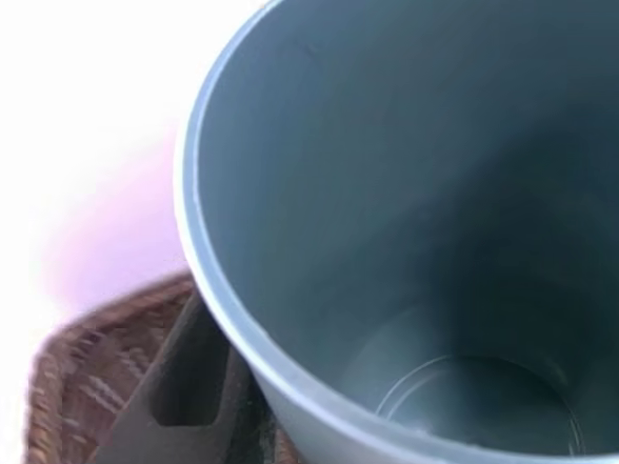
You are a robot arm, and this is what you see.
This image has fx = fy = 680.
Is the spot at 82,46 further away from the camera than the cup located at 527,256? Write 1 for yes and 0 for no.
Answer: 1
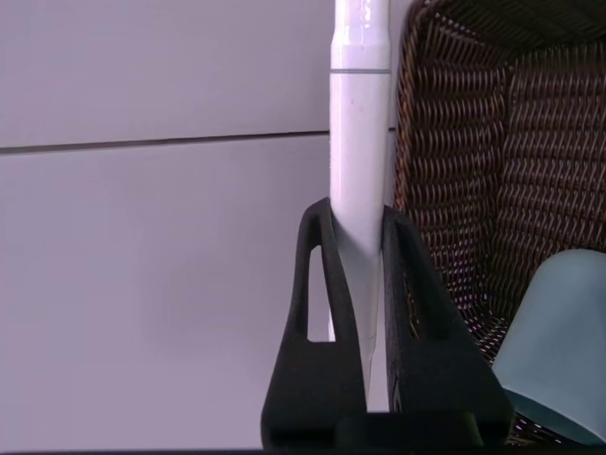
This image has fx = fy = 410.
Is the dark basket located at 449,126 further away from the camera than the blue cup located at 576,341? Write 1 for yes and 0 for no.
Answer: 1
